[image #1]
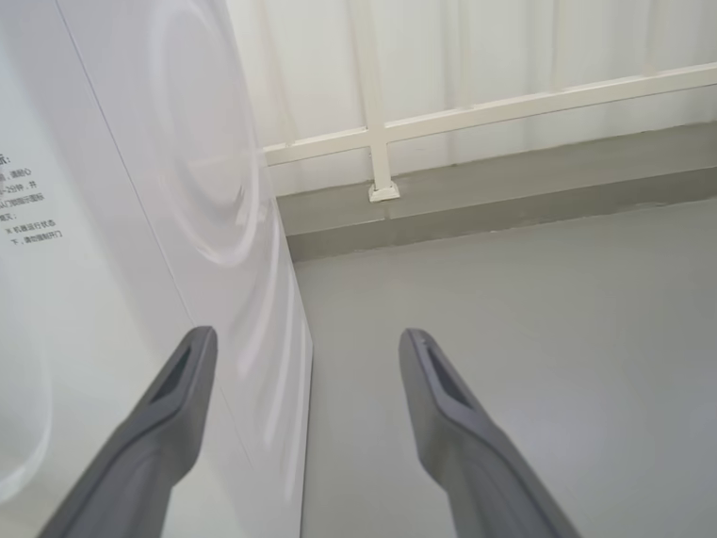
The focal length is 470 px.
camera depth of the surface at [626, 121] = 108.0 cm
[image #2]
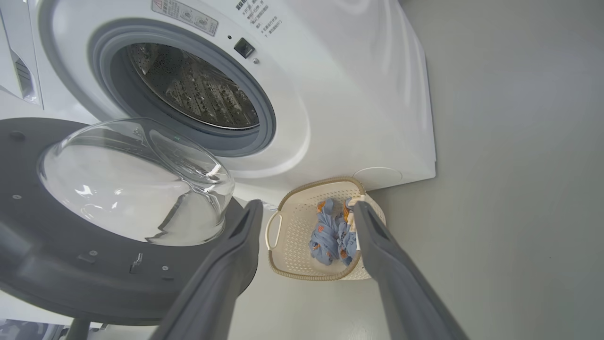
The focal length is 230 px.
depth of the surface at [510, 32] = 50.2 cm
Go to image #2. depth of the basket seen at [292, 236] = 61.3 cm
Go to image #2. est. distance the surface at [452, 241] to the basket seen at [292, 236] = 36.1 cm
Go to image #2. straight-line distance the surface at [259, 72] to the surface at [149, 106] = 30.1 cm
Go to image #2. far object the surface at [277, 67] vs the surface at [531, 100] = the surface at [531, 100]
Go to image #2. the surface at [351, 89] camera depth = 29.9 cm
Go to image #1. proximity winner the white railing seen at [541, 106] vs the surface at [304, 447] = the surface at [304, 447]
